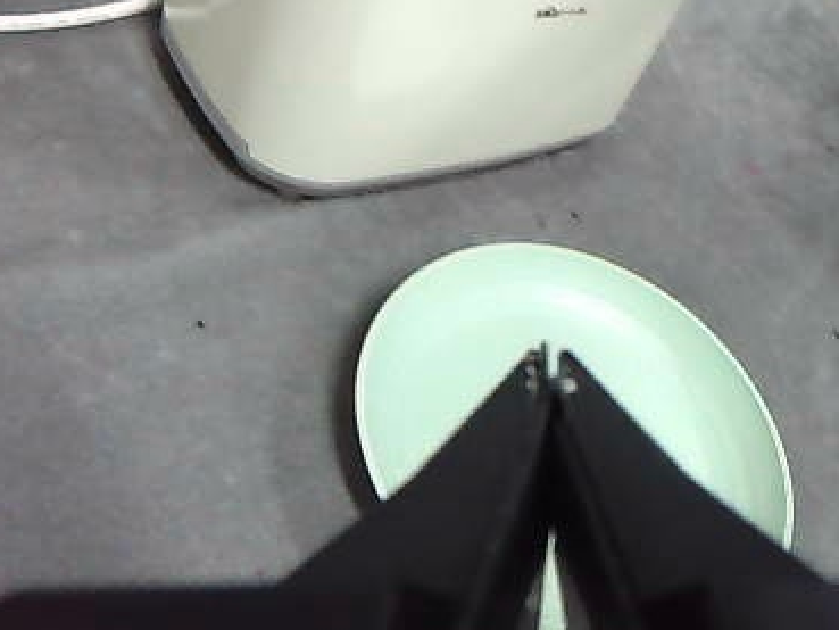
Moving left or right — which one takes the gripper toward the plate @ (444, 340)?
Left.
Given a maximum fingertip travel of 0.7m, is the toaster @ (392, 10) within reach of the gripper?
Yes.
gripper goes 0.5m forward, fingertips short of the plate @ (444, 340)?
No.
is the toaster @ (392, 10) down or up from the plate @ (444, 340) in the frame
Up.
